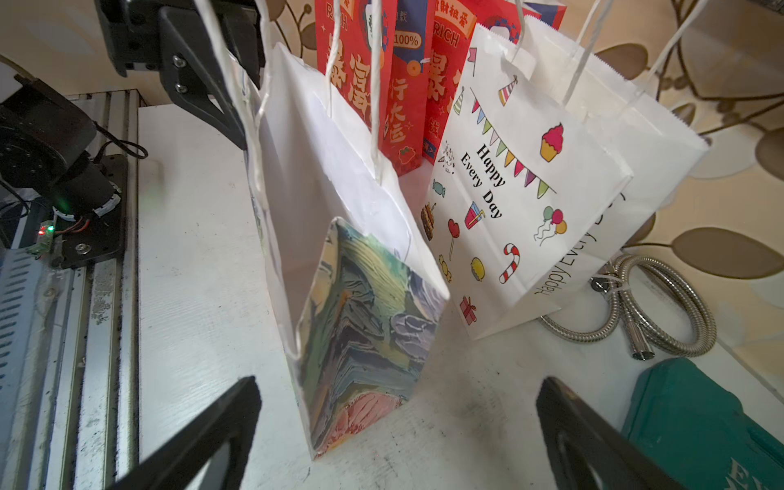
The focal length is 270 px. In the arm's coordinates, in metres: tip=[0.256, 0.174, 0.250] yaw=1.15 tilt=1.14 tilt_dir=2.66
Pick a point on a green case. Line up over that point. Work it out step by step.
Green case: at (690, 427)
Where the gripper would land: (366, 446)
Gap right in the image: about 0.321 m
Gap up in the image: about 0.017 m
Image right, in the arm's axes = (cos(yaw), sin(yaw)) = (cos(1.15), sin(1.15)) = (0.408, 0.913)
Image up, in the arm's axes = (-sin(yaw), cos(yaw)) = (-0.913, 0.408)
Move = gap right * image right + gap up * image up = 0.321 * (0.408, 0.913) + 0.017 * (-0.913, 0.408) = (0.115, 0.300) m
Target = tip + move = (0.256, 0.174) + (0.115, 0.300) = (0.371, 0.474) m
Distance to move = sqrt(0.115^2 + 0.300^2) = 0.321 m
Already lined up (within 0.02 m)? 0.321 >= 0.02, so no
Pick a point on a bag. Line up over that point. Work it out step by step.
Bag: at (526, 177)
Where the gripper would land: (366, 446)
Gap right in the image: about 0.106 m
Gap up in the image: about 0.157 m
Image right, in the arm's axes = (cos(yaw), sin(yaw)) = (cos(1.15), sin(1.15)) = (0.408, 0.913)
Image up, in the arm's axes = (-sin(yaw), cos(yaw)) = (-0.913, 0.408)
Move = gap right * image right + gap up * image up = 0.106 * (0.408, 0.913) + 0.157 * (-0.913, 0.408) = (-0.100, 0.161) m
Target = tip + move = (0.256, 0.174) + (-0.100, 0.161) = (0.156, 0.335) m
Distance to move = sqrt((-0.100)^2 + 0.161^2) = 0.190 m
Already lined up (within 0.02 m)? 0.190 >= 0.02, so no
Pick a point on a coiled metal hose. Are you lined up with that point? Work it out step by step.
Coiled metal hose: at (643, 330)
Where the gripper would land: (366, 446)
Gap right in the image: about 0.373 m
Gap up in the image: about 0.130 m
Image right, in the arm's axes = (cos(yaw), sin(yaw)) = (cos(1.15), sin(1.15)) = (0.408, 0.913)
Image up, in the arm's axes = (-sin(yaw), cos(yaw)) = (-0.913, 0.408)
Move = gap right * image right + gap up * image up = 0.373 * (0.408, 0.913) + 0.130 * (-0.913, 0.408) = (0.033, 0.394) m
Target = tip + move = (0.256, 0.174) + (0.033, 0.394) = (0.289, 0.568) m
Distance to move = sqrt(0.033^2 + 0.394^2) = 0.395 m
Lined up (within 0.02 m)? 0.395 >= 0.02, so no
